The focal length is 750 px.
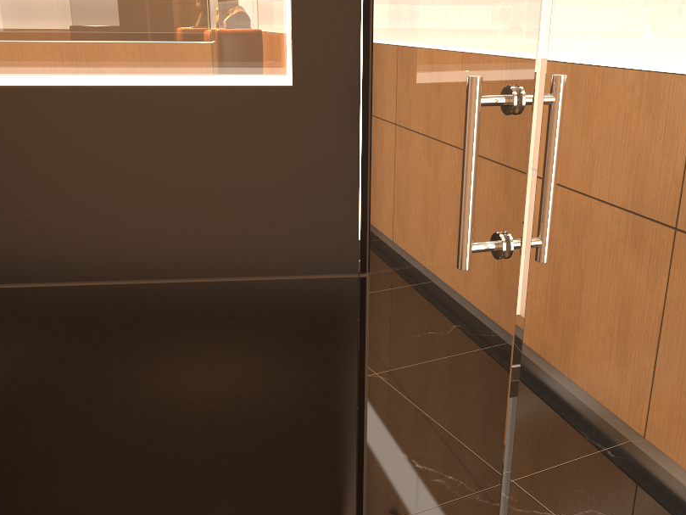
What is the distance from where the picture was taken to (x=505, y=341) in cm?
129

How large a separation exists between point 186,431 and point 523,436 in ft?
4.87

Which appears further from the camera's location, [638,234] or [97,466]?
[638,234]

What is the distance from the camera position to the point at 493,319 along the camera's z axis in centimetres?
133

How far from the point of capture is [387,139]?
1786mm

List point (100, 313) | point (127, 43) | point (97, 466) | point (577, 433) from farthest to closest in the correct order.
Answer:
1. point (577, 433)
2. point (97, 466)
3. point (100, 313)
4. point (127, 43)

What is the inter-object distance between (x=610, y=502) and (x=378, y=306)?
132 centimetres

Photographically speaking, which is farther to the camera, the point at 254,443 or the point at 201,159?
the point at 254,443

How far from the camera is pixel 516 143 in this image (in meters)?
1.20

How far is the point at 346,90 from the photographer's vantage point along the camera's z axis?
1961 millimetres

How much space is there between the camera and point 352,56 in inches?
76.3

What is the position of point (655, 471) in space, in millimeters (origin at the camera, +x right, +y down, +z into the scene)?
(1185, 811, 2815)

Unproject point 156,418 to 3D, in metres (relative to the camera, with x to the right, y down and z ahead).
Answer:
(-0.54, 0.47, 2.19)

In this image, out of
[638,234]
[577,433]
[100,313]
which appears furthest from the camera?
[577,433]

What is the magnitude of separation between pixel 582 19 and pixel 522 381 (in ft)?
5.33

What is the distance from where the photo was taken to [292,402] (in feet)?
7.27

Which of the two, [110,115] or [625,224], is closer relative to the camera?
[110,115]

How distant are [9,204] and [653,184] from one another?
2.11 meters

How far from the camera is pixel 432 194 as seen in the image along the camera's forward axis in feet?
5.09

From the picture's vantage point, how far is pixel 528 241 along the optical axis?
122 cm

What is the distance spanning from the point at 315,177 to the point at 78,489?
3.83 feet

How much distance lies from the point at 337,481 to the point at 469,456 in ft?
3.04

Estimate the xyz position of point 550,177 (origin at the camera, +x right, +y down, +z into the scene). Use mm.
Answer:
(349, -134, 1262)
